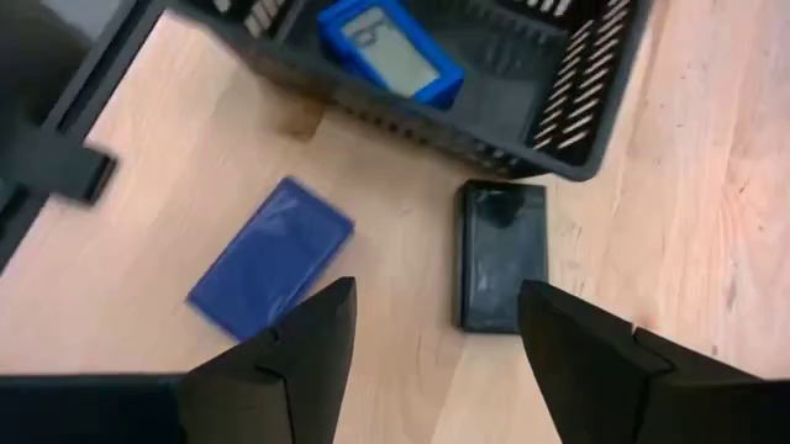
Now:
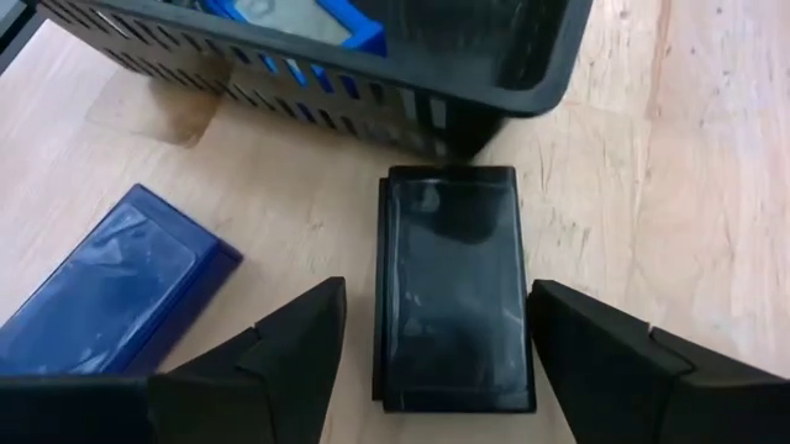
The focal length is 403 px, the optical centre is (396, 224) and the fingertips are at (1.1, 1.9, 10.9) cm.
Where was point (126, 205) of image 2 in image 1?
[283, 192]
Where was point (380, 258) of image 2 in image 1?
[458, 240]
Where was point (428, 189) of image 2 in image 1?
[493, 197]
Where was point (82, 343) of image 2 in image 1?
[267, 287]
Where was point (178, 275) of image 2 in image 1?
[328, 244]
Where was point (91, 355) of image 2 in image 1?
[276, 296]
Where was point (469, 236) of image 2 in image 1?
[515, 230]
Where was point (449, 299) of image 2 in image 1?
[503, 269]
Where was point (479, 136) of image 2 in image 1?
[532, 172]
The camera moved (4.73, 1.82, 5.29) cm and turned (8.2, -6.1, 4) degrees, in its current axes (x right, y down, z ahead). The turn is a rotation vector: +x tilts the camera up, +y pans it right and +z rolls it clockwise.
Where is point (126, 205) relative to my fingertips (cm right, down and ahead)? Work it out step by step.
In image 1: (283, 192)
Lens distortion: small
Without the rotation = (283, 192) rotated by (-8.2, 6.1, -4) degrees = (328, 256)
Shift in x = 328 - 126 = 202 px
Pixels from centre = 328 - 396 = -68 px
Depth = (focal length · move right - pixels from centre · move ahead) / shift = (403 · 4.73 - (-68) · 5.29) / 202 = (1906.19 - (-359.72)) / 202 = 2265.91 / 202 = 11.2 cm
Right of the camera = (x - centre x) · depth / focal length = (126 - 396) · 11.2 / 403 = -7.5 cm
Down from the camera = (y - centre y) · depth / focal length = (205 - 224) · 11.2 / 403 = -0.5 cm
From the fingertips = (right, down, depth) - fingertips = (-7.5, -0.5, 11.2) - (1.1, 1.9, 10.9) = (-8.6, -2.4, 0.3) cm
Would the fingertips close on that exact spot? no
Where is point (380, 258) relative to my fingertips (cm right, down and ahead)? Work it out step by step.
In image 1: (458, 240)
Lens distortion: small
Without the rotation = (458, 240) rotated by (-8.2, 6.1, -4) degrees = (507, 293)
Shift in x = 507 - 380 = 127 px
Pixels from centre = 507 - 396 = 111 px
Depth = (focal length · move right - pixels from centre · move ahead) / shift = (403 · 4.73 - 111 · 5.29) / 127 = (1906.19 - 587.19) / 127 = 1319 / 127 = 10.4 cm
Right of the camera = (x - centre x) · depth / focal length = (380 - 396) · 10.4 / 403 = -0.4 cm
Down from the camera = (y - centre y) · depth / focal length = (258 - 224) · 10.4 / 403 = 0.9 cm
From the fingertips = (right, down, depth) - fingertips = (-0.4, 0.9, 10.4) - (1.1, 1.9, 10.9) = (-1.5, -1.0, -0.5) cm
Would the fingertips close on that exact spot? maybe
